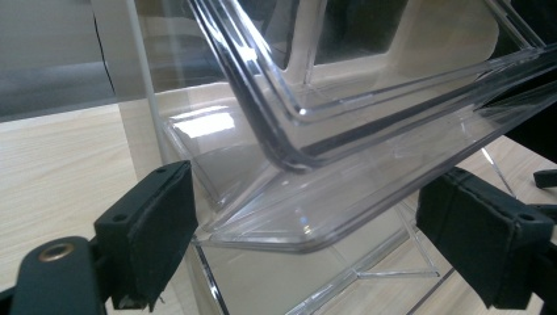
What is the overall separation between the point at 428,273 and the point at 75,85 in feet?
5.382

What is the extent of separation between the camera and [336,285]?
241 mm

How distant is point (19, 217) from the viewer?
24.8 centimetres

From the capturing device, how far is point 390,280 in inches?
9.95

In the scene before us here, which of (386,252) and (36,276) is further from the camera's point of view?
(386,252)

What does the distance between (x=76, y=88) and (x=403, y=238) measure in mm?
1592

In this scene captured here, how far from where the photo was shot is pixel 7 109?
1239 mm

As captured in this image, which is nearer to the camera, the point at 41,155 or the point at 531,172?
the point at 41,155

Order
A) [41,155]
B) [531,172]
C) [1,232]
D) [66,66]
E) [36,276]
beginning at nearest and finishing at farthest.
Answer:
1. [36,276]
2. [1,232]
3. [41,155]
4. [531,172]
5. [66,66]

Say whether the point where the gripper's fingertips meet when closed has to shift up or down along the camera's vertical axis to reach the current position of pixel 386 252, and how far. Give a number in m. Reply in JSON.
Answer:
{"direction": "down", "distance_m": 0.084}

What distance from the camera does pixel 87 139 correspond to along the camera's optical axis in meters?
0.331

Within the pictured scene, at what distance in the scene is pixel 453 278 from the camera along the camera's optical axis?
26.4 cm

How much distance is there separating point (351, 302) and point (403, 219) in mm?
118

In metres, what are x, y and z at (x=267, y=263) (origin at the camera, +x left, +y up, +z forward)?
(0.010, -0.092, 0.248)

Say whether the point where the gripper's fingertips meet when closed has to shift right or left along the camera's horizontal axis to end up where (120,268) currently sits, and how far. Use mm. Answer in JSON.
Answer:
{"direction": "left", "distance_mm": 45}

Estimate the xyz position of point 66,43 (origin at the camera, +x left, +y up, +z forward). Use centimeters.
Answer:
(90.2, 48.4, 120.1)

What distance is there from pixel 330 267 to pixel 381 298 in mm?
48

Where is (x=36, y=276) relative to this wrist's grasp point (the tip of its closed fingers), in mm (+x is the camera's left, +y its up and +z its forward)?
(54, -14, -62)

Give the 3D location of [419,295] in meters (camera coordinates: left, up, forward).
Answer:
(-0.123, -0.121, 0.247)

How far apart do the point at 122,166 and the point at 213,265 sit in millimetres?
157

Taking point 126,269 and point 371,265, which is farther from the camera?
point 371,265

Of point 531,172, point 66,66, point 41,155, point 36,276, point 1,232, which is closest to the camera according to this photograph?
point 36,276

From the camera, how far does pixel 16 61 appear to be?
1193 millimetres

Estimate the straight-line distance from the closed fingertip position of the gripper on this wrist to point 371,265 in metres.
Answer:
0.188

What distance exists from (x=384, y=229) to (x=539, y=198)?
0.840 ft

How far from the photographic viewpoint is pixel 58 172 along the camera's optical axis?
290mm

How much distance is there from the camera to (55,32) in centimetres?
116.1
